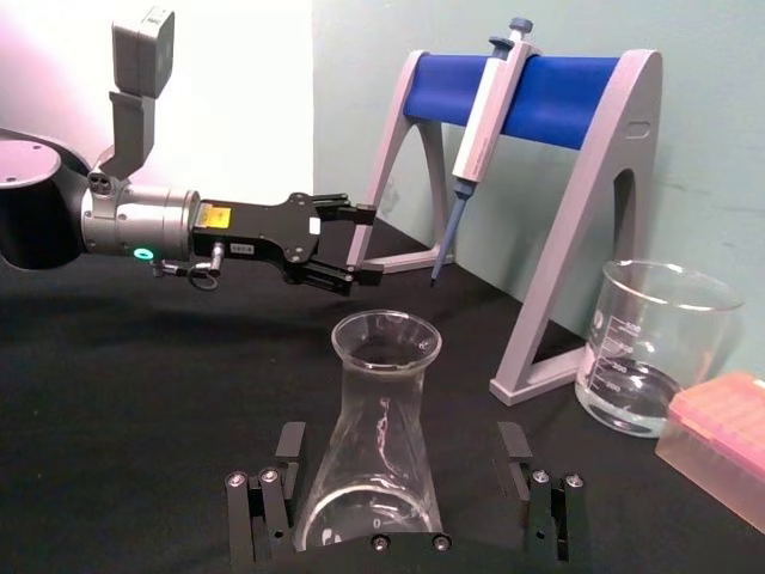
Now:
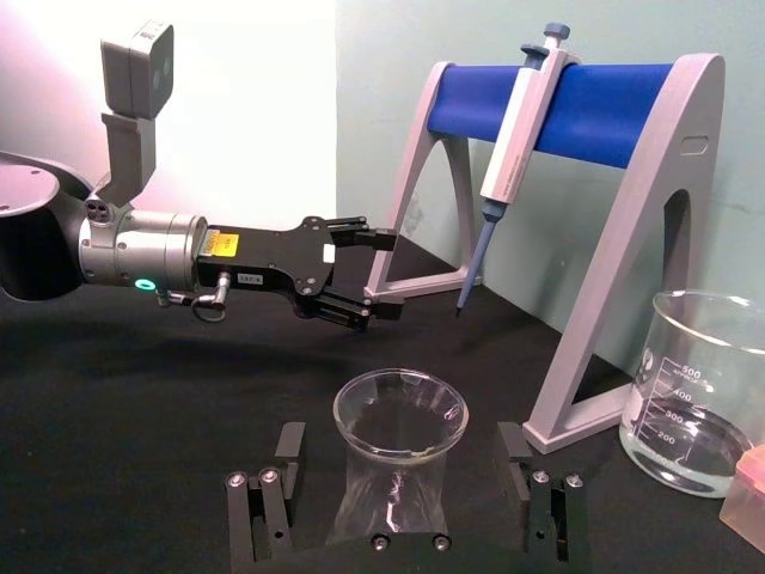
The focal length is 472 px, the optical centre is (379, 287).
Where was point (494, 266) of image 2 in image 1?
[465, 245]
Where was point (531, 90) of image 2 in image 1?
[498, 78]
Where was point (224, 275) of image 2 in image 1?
[218, 245]
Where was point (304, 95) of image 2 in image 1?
[281, 79]
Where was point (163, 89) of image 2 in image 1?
[165, 70]
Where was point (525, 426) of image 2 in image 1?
[492, 382]
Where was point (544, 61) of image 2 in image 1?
[510, 52]
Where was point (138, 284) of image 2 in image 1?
[136, 253]
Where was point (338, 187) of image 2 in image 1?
[315, 171]
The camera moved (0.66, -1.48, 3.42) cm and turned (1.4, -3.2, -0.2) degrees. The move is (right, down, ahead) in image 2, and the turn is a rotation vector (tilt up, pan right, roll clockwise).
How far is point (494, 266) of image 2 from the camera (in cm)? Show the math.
Same point in image 1: (465, 245)
Lens distortion: small
Corrected for the turn = (465, 245) rotated by (-1.4, 3.2, 0.2) degrees = (492, 257)
Disparity in y = 257 - 266 = -9 px, too small to triangulate
Depth ≈ 61.3 cm
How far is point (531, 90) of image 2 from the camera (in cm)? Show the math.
Same point in image 1: (498, 78)
Lens distortion: small
Corrected for the turn = (498, 78) rotated by (-1.4, 3.2, 0.2) degrees = (526, 89)
Disparity in x = 526 - 531 = -5 px, too small to triangulate
Depth ≈ 35.4 cm
